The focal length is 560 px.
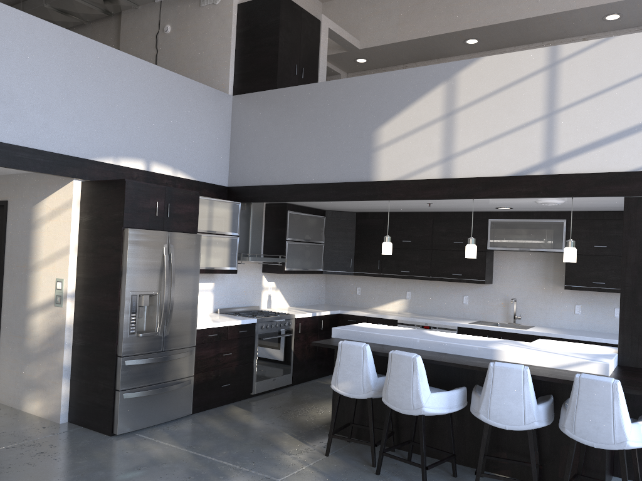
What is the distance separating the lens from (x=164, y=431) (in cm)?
489

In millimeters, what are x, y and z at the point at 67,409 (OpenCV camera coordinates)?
(-2290, 1454, 5021)

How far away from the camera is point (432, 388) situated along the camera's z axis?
4287mm

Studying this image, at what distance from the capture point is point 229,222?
6213mm

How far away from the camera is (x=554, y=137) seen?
15.4 feet

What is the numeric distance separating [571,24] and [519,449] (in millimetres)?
5254

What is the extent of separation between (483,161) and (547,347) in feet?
5.60

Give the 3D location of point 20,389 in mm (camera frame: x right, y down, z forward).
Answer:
(-2882, 1345, 5330)

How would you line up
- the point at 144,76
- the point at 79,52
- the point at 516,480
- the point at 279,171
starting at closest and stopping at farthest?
the point at 516,480 → the point at 79,52 → the point at 144,76 → the point at 279,171

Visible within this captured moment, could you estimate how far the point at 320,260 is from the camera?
7.81 meters

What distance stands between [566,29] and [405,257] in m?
3.50

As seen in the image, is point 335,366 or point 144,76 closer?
point 335,366

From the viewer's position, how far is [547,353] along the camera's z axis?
4195mm

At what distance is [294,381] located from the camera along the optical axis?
271 inches

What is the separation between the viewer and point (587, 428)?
3.46 m

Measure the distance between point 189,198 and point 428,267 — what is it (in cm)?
345

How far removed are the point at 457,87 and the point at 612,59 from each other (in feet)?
4.22

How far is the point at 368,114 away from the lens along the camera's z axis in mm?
5674

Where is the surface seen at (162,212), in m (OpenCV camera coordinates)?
(-1.45, -0.33, 5.06)

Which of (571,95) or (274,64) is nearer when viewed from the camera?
(571,95)

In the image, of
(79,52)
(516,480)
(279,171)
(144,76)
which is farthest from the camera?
(279,171)

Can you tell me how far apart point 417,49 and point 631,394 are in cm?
541

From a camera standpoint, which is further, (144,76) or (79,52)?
(144,76)
